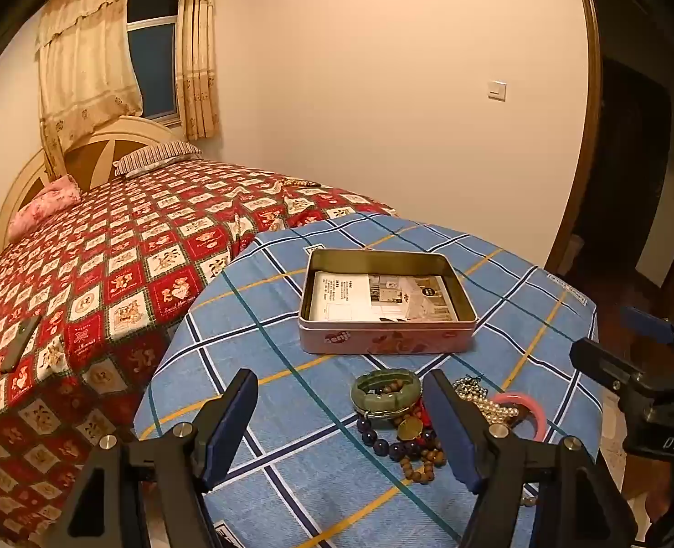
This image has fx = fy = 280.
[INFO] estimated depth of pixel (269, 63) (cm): 182.6
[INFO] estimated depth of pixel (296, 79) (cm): 172.5
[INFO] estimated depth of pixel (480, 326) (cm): 33.0
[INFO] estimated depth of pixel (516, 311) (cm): 34.7
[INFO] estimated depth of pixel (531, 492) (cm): 14.0
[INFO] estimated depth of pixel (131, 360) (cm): 35.1
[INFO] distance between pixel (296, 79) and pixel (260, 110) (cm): 55.1
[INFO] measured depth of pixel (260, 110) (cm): 213.4
